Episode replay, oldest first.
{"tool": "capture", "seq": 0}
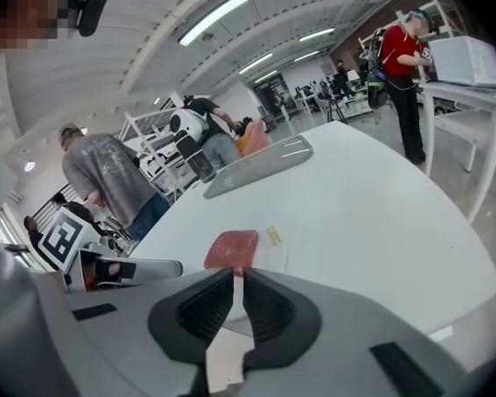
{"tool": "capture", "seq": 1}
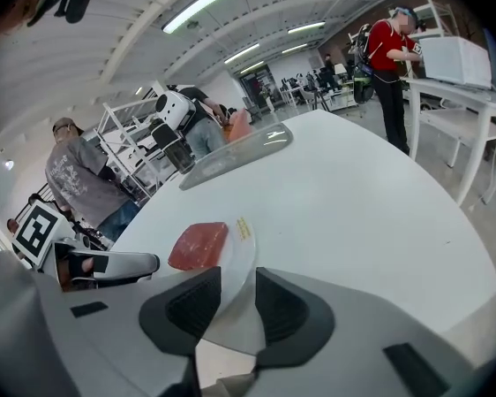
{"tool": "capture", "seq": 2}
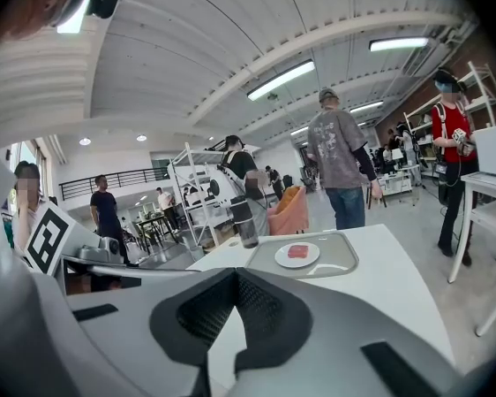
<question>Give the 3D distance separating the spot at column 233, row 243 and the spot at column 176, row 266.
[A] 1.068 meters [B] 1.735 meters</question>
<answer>B</answer>
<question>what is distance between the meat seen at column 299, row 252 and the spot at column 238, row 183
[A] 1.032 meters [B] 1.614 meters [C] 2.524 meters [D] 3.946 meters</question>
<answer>A</answer>
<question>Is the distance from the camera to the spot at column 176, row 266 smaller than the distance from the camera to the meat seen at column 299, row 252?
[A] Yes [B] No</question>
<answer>B</answer>
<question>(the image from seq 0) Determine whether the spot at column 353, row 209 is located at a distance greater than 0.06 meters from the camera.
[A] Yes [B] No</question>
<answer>A</answer>
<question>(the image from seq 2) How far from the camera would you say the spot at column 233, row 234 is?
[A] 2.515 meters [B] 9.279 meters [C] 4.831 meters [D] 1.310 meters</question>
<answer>A</answer>
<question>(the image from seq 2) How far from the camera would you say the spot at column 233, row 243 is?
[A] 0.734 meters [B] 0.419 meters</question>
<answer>A</answer>
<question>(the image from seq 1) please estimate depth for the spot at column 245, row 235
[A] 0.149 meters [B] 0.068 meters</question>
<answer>A</answer>
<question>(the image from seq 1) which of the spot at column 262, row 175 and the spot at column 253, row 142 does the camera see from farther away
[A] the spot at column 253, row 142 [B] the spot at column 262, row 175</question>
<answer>A</answer>
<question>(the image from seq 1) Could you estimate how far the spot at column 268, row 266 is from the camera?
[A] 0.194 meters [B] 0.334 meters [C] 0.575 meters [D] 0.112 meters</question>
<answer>D</answer>
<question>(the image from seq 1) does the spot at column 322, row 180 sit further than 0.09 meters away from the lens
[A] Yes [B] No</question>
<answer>A</answer>
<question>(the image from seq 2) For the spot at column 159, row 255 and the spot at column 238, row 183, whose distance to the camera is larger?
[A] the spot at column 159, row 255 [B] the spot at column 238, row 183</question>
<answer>A</answer>
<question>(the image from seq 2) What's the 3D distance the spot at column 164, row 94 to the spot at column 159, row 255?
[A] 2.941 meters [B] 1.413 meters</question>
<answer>A</answer>
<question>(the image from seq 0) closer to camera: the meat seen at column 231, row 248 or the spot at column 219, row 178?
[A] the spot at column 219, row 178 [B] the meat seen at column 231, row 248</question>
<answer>B</answer>
